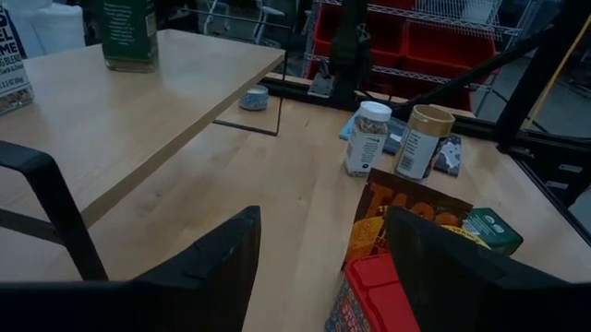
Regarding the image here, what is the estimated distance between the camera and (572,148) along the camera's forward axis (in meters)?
0.644

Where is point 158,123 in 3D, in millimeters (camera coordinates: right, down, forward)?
(-99, -33, 211)

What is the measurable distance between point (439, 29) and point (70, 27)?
8.153ft

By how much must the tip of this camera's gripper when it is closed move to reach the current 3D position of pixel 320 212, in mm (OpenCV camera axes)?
(19, 37, 272)

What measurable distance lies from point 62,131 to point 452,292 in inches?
8.86

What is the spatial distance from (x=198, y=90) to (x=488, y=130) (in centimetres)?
65.3

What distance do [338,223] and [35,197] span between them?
0.959 ft

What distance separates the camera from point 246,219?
0.093 m

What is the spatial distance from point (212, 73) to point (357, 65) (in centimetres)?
40.5

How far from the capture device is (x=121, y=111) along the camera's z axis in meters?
0.220

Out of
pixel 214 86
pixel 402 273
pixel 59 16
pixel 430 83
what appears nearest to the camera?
pixel 402 273

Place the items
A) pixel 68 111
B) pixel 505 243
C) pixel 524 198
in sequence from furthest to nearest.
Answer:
pixel 524 198 → pixel 505 243 → pixel 68 111

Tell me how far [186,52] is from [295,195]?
23.1 centimetres

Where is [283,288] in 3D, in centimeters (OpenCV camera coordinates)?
(-1.4, 11.3, 28.2)

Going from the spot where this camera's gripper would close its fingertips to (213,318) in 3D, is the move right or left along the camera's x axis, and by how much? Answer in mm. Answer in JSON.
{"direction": "left", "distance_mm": 28}

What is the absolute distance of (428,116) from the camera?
1.331 feet

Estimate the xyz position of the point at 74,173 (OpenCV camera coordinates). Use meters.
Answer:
(-0.116, 0.003, 0.154)

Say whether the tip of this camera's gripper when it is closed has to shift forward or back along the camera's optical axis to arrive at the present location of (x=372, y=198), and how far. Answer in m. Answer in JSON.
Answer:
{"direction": "forward", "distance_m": 0.143}

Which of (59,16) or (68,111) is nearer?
(68,111)

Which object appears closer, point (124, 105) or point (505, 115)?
point (124, 105)

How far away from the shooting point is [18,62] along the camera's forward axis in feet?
0.649

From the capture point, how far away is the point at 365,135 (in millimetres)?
423

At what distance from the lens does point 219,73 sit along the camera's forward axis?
0.322m

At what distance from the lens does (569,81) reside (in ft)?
13.581

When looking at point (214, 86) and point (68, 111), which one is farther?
point (214, 86)

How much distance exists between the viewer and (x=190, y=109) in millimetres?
237

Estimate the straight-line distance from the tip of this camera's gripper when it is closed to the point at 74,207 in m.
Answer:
0.108
